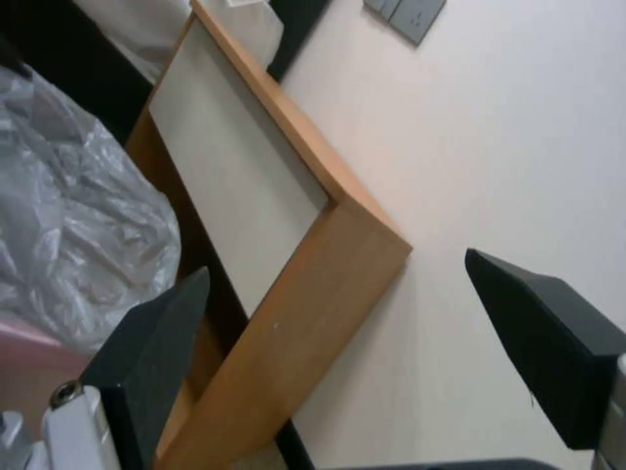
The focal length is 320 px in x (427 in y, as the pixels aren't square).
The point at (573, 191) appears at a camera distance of 51.0 centimeters.
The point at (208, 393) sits 41.2 centimeters from the camera.
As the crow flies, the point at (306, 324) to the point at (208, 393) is 15.2 centimeters.
